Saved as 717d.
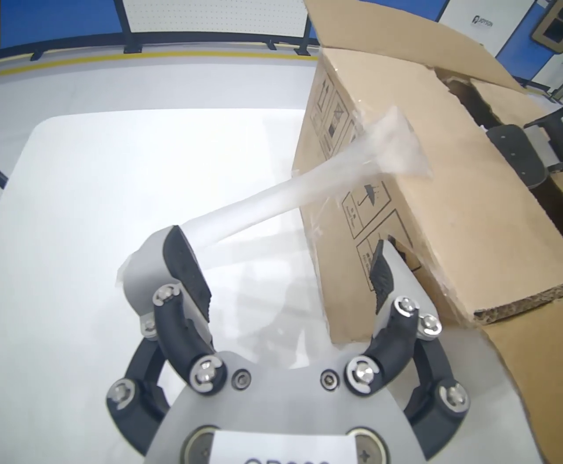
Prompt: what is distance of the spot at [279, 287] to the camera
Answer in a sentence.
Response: Along the camera's viewing axis, the spot at [279, 287] is 9.2 inches out.

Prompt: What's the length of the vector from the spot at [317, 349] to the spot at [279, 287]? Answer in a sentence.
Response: Taking depth into account, the spot at [317, 349] and the spot at [279, 287] are 2.9 inches apart.

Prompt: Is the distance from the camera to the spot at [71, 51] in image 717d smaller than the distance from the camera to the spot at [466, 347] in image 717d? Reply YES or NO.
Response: NO

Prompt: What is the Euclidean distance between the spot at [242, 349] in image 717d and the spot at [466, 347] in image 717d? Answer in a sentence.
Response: The actual distance between the spot at [242, 349] in image 717d and the spot at [466, 347] in image 717d is close to 10.0 inches.

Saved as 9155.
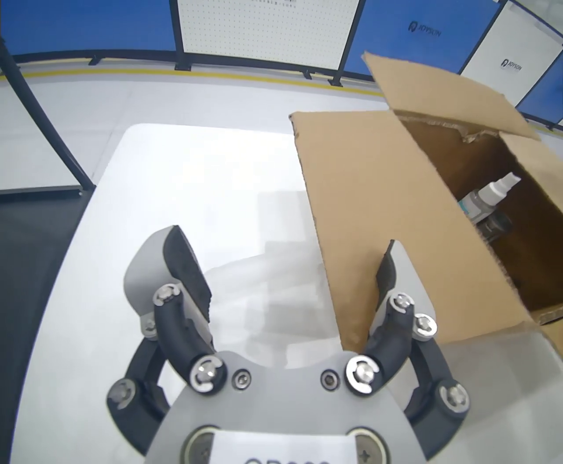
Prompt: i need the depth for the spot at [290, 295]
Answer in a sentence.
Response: From where the picture was taken, the spot at [290, 295] is about 10.3 inches away.

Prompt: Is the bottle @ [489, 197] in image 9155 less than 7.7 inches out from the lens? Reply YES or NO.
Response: NO

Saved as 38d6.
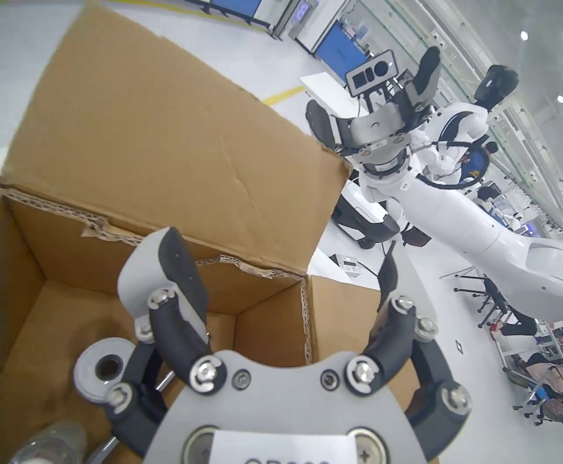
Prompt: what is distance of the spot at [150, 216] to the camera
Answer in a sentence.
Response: Along the camera's viewing axis, the spot at [150, 216] is 5.7 inches out.

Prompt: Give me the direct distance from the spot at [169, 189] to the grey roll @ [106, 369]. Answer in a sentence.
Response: The Euclidean distance from the spot at [169, 189] to the grey roll @ [106, 369] measures 6.0 inches.

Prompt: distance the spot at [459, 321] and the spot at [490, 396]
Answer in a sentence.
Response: The segment joining the spot at [459, 321] and the spot at [490, 396] has a length of 39.4 inches.

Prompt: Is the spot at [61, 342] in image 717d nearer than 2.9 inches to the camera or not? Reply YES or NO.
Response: NO

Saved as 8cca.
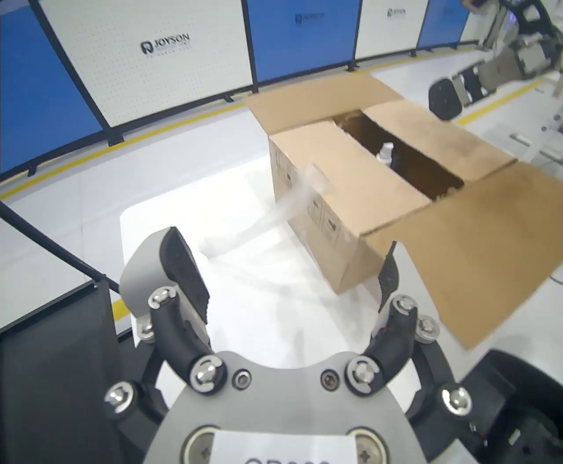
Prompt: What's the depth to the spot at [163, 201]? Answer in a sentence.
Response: The distance from the camera to the spot at [163, 201] is 19.1 inches.

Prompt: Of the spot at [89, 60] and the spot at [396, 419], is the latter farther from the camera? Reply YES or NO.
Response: NO

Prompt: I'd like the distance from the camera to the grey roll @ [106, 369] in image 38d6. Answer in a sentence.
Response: The grey roll @ [106, 369] in image 38d6 appears at a camera distance of 6.1 inches.

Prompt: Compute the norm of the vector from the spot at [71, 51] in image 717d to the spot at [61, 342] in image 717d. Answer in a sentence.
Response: As the crow flies, the spot at [71, 51] in image 717d to the spot at [61, 342] in image 717d is 98.3 inches.

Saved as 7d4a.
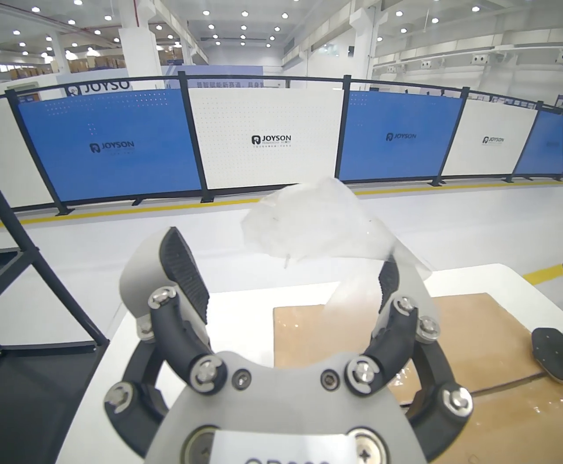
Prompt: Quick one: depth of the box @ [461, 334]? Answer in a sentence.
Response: The camera sees the box @ [461, 334] at a depth of 9.3 inches.

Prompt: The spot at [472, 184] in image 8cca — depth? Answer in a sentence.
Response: The camera sees the spot at [472, 184] in image 8cca at a depth of 9.9 inches.

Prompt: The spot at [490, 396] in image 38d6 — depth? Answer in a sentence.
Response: The spot at [490, 396] in image 38d6 has a depth from the camera of 93.3 inches.

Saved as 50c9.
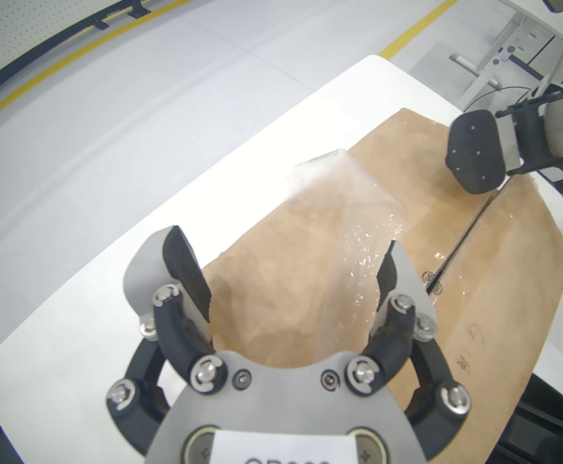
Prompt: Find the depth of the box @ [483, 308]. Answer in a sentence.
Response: From where the picture was taken, the box @ [483, 308] is about 5.8 inches away.

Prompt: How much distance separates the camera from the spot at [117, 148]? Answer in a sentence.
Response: Relative to the camera, the spot at [117, 148] sits at a depth of 42.5 inches.

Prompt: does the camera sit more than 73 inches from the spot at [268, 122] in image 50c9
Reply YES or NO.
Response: NO

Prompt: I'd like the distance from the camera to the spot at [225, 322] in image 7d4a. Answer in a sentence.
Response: The camera's distance to the spot at [225, 322] in image 7d4a comes out to 16.9 inches.

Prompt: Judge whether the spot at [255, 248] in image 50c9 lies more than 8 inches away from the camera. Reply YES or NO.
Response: NO

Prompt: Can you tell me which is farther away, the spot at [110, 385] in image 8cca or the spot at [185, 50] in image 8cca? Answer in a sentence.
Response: Seen from the camera, of the spot at [110, 385] in image 8cca and the spot at [185, 50] in image 8cca the further one is the spot at [185, 50] in image 8cca.

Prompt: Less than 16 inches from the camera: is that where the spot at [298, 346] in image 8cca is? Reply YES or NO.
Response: YES

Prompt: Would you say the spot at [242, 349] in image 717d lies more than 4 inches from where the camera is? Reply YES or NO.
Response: YES

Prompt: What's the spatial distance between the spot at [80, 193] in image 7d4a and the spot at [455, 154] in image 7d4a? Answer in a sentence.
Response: A straight line from the spot at [80, 193] in image 7d4a to the spot at [455, 154] in image 7d4a would be 174.7 inches long.

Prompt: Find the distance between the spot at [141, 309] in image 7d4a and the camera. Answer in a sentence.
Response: The z-distance from the camera to the spot at [141, 309] in image 7d4a is 2.9 inches.

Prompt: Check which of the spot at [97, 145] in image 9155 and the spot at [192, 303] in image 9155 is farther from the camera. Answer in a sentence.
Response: Out of the spot at [97, 145] in image 9155 and the spot at [192, 303] in image 9155, the one further from the camera is the spot at [97, 145] in image 9155.

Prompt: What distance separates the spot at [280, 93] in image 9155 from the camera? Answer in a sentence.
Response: Measured from the camera, the spot at [280, 93] in image 9155 is 73.2 inches away.

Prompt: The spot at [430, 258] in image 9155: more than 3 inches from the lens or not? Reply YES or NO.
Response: YES

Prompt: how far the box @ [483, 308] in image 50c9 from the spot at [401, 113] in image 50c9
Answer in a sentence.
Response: From the box @ [483, 308] in image 50c9 to the spot at [401, 113] in image 50c9 it is 8.0 inches.

